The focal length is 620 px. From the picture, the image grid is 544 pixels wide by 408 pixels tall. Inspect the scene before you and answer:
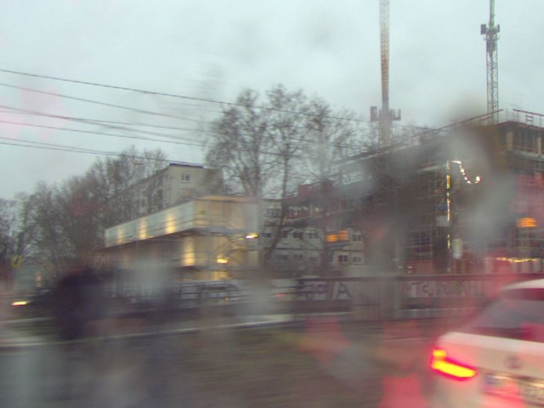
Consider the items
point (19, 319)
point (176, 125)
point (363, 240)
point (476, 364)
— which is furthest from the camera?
point (363, 240)

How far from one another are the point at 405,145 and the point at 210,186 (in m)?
49.8

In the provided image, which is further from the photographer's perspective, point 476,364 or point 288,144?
point 288,144

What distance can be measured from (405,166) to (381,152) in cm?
608

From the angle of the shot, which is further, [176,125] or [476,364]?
[176,125]

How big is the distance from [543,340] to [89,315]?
12.4ft

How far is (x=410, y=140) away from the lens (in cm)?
5948

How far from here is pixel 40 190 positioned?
85.4ft

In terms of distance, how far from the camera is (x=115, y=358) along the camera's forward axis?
5.39 metres

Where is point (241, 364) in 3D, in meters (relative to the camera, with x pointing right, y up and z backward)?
(-0.48, -2.41, -9.61)

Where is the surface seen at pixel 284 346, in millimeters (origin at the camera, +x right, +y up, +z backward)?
(238, -2524, -11298)

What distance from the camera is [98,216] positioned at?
5545 millimetres

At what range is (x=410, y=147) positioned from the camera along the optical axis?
60.6 metres

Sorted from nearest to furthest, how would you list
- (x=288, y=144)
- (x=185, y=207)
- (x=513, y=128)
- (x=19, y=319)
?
(x=19, y=319) → (x=513, y=128) → (x=185, y=207) → (x=288, y=144)

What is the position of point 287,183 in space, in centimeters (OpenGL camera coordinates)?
(157, 195, -6465)

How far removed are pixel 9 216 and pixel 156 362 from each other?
7.04ft

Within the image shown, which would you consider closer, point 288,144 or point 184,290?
point 184,290

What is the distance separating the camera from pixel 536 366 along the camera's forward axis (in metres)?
2.68

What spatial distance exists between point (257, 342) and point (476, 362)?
9.57 m

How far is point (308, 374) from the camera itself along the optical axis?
8384mm

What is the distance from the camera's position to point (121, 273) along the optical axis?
5.77 m

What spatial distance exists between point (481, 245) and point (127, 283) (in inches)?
2579

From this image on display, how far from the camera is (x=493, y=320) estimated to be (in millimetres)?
3221
